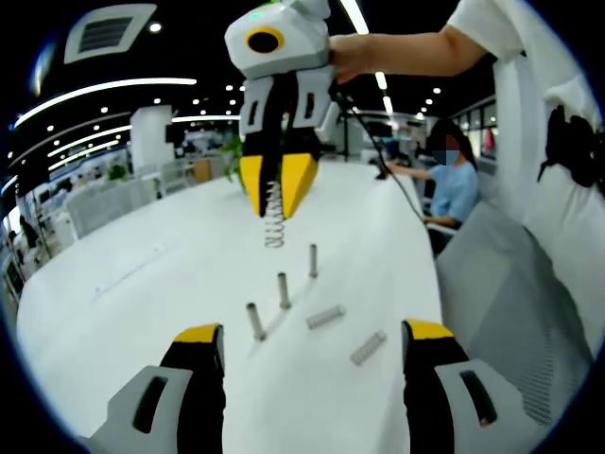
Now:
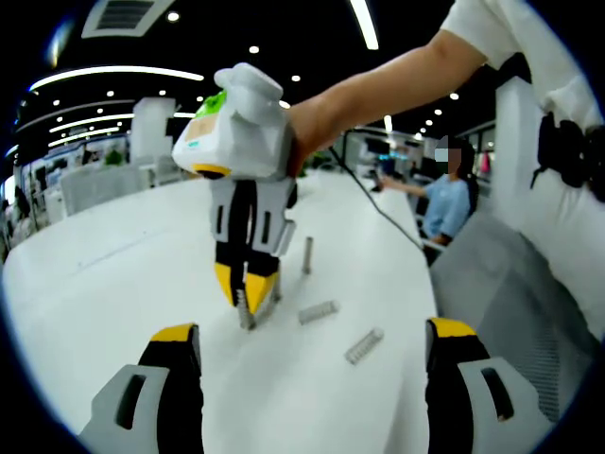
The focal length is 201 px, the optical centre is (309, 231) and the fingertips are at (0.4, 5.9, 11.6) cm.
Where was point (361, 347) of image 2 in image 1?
[366, 349]
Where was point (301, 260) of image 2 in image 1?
[307, 266]
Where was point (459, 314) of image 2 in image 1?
[463, 311]
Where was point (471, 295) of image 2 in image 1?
[474, 292]
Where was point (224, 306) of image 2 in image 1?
[239, 318]
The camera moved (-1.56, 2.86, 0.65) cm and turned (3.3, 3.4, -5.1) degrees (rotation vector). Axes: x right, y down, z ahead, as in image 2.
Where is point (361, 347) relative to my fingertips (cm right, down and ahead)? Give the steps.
In image 1: (366, 349)
Lens distortion: too large to triangulate
Depth by eye ≈ 18.6 cm
Right of the camera ≈ 5.7 cm
Down from the camera ≈ 12.6 cm
From the fingertips = (right, down, depth) - fingertips = (5.7, 12.6, 18.6) - (0.4, 5.9, 11.6) = (5.3, 6.7, 7.0) cm
Between the fingers? no
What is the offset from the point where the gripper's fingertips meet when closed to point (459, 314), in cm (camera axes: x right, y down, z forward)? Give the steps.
In image 1: (463, 311)
Lens distortion: too large to triangulate
Depth by eye ≈ 21.4 cm
Right of the camera ≈ 22.1 cm
Down from the camera ≈ 12.1 cm
From the fingertips = (right, down, depth) - fingertips = (22.1, 12.1, 21.4) - (0.4, 5.9, 11.6) = (21.7, 6.2, 9.8) cm
Between the fingers? no
